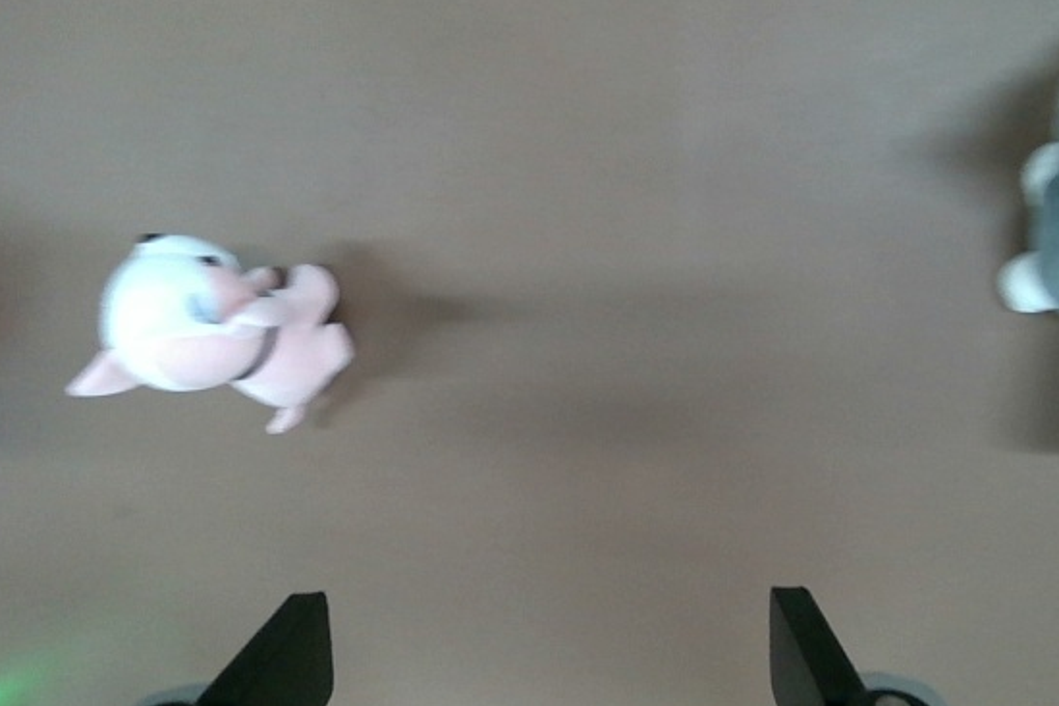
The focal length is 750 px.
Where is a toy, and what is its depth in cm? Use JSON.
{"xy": [191, 323], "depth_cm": 50.4}
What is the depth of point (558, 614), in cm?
65.4
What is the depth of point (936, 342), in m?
0.533
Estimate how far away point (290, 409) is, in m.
0.639
